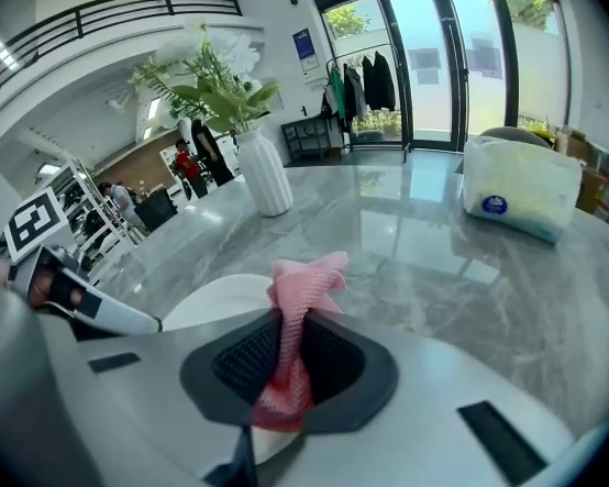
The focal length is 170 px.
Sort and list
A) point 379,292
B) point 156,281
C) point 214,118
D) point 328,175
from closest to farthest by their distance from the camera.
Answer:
1. point 379,292
2. point 214,118
3. point 156,281
4. point 328,175

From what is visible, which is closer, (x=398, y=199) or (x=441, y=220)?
(x=441, y=220)

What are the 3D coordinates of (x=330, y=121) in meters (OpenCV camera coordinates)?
(0.452, -1.972, 2.269)

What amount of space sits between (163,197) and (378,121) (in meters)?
3.455

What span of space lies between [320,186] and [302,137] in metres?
3.010

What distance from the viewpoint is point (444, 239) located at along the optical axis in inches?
5.67

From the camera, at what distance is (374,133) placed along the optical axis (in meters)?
2.445

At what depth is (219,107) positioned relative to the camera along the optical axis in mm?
148

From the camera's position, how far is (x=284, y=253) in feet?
0.618

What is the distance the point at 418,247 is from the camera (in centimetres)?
14.8

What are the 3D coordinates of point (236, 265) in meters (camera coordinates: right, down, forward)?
(-0.082, 0.028, 0.192)

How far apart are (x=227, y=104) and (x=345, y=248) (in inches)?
8.68

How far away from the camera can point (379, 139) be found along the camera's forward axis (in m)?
2.367

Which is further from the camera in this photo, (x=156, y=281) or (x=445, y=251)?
(x=156, y=281)

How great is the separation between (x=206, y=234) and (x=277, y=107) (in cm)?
327.9

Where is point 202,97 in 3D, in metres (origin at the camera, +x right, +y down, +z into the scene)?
(-0.128, -0.185, 0.140)

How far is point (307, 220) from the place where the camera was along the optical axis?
8.76 inches

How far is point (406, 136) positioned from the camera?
6.474 ft

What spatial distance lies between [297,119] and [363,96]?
1185 millimetres

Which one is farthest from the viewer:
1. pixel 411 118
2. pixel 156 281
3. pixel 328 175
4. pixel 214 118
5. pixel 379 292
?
pixel 411 118

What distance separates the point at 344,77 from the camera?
1520 millimetres

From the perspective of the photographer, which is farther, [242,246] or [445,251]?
[242,246]

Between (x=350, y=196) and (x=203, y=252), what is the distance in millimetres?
239
